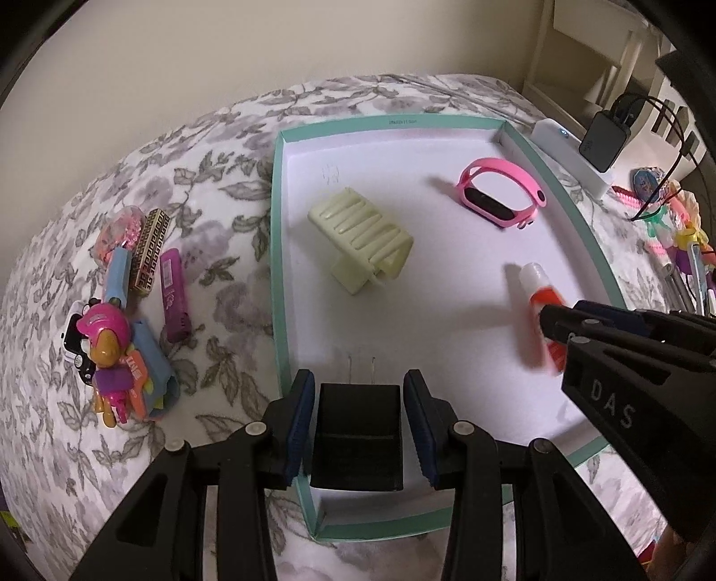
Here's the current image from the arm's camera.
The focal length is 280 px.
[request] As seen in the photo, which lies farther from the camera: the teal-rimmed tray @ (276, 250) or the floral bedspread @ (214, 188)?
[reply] The floral bedspread.
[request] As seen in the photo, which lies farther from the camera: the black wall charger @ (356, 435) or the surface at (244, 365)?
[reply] The surface at (244, 365).
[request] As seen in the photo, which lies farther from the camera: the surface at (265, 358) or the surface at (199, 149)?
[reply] The surface at (199, 149).
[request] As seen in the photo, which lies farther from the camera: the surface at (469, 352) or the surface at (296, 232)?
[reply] The surface at (296, 232).
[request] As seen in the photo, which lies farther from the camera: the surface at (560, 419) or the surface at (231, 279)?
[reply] The surface at (231, 279).
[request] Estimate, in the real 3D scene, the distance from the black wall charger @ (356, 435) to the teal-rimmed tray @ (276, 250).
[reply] 4.4 in
